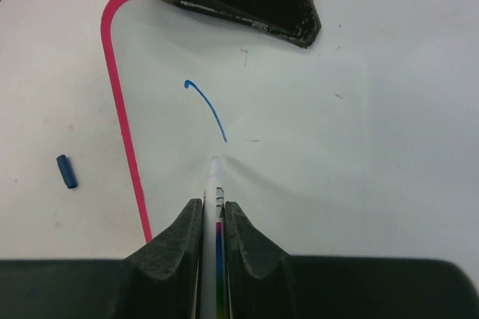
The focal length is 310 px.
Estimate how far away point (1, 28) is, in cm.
44.2
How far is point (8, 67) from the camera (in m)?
0.426
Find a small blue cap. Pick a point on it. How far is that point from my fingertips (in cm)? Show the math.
Where the fingertips would meet: at (212, 208), depth ~ 14.9 cm
Small blue cap: at (65, 171), depth ~ 37.0 cm
Ahead = object depth - fingertip depth = 37.0 - 14.9 = 22.1 cm
Right of the fingertips ~ -18.1 cm
Down from the fingertips ~ -1.7 cm
Distance = sqrt(ahead**2 + right**2 + down**2) = sqrt(22.1**2 + (-18.1)**2 + (-1.7)**2) = 28.6 cm
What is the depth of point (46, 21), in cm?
42.8
